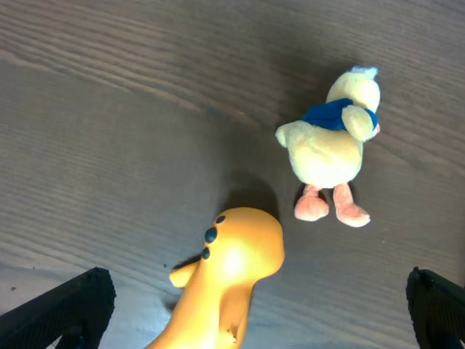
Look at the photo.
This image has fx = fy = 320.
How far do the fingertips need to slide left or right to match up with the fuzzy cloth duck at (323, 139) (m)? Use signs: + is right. +0.054
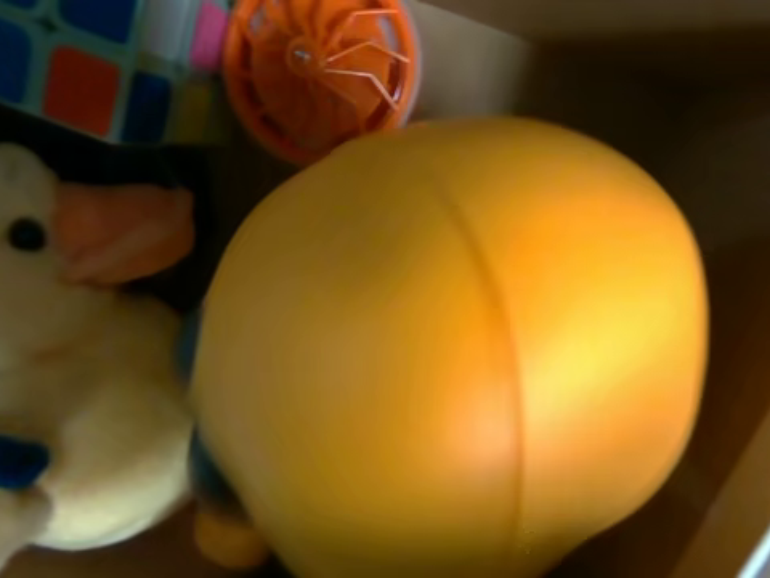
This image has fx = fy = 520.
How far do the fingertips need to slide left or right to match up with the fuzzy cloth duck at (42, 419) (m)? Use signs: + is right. -0.076
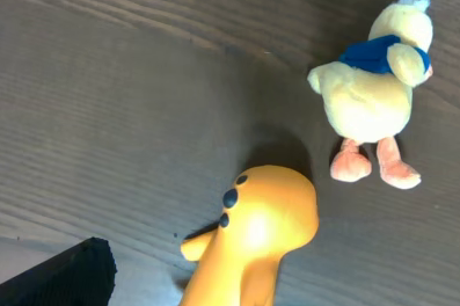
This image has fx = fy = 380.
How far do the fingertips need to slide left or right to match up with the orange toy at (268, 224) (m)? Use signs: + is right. -0.011
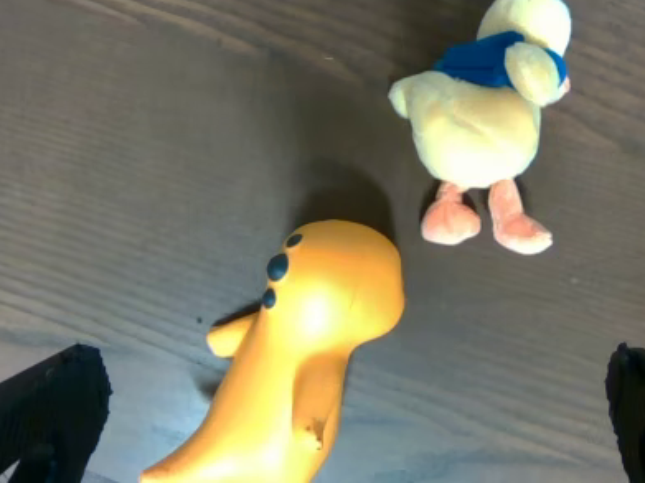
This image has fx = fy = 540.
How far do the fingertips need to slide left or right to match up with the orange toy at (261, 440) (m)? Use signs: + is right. -0.037
